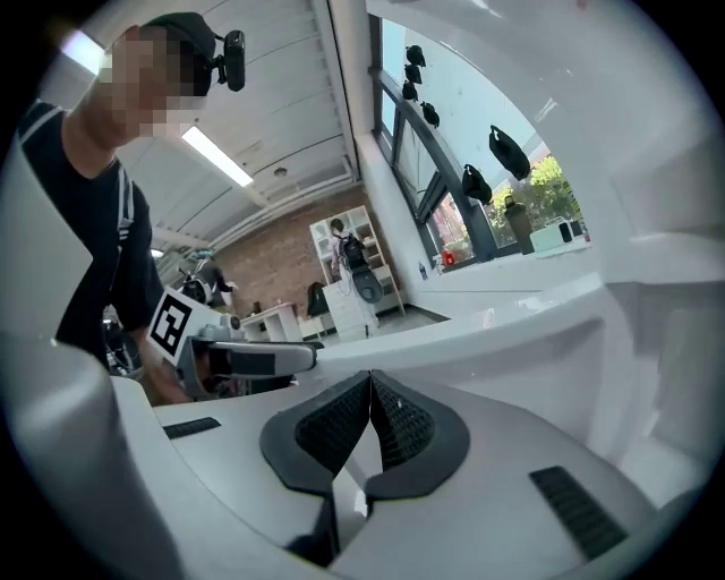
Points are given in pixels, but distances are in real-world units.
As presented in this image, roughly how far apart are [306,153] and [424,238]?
7.574ft

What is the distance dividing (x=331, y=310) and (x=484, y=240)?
1986 millimetres

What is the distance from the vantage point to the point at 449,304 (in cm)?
107.6

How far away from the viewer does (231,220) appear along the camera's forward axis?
2.80 metres

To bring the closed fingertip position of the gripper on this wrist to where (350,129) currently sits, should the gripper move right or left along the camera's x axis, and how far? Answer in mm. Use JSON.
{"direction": "left", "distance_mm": 282}

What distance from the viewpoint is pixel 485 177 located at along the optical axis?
0.74m

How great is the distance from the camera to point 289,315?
2795 millimetres

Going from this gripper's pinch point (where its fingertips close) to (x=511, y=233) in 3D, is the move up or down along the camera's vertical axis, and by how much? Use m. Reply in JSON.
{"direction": "up", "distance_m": 0.348}

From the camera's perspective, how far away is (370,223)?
2.77m

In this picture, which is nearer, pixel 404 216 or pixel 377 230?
pixel 404 216

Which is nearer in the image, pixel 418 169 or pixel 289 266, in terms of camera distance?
pixel 418 169

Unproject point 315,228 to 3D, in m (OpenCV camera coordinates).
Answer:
(-0.960, -1.054, 2.796)

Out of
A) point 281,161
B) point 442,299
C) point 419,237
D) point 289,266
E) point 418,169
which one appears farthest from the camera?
point 289,266

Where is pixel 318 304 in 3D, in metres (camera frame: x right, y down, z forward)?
(-0.825, 0.238, 2.640)

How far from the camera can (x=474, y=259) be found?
1099 mm

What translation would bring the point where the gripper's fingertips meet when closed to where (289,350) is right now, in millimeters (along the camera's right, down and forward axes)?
(-62, -1, 26)

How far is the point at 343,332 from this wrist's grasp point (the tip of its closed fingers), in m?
2.33

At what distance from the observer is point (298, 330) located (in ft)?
9.51

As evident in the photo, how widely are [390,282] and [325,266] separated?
112.2 cm

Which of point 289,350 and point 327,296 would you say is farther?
point 327,296

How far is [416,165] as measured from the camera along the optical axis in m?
1.34

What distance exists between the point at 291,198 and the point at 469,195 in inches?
116.70

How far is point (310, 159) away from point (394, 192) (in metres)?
1.69

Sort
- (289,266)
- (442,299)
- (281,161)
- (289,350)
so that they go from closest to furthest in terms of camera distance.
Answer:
(289,350), (442,299), (281,161), (289,266)

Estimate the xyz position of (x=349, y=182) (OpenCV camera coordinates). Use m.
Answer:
(-0.402, -1.978, 2.884)

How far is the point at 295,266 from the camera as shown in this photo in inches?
120.84

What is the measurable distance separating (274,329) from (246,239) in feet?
6.82
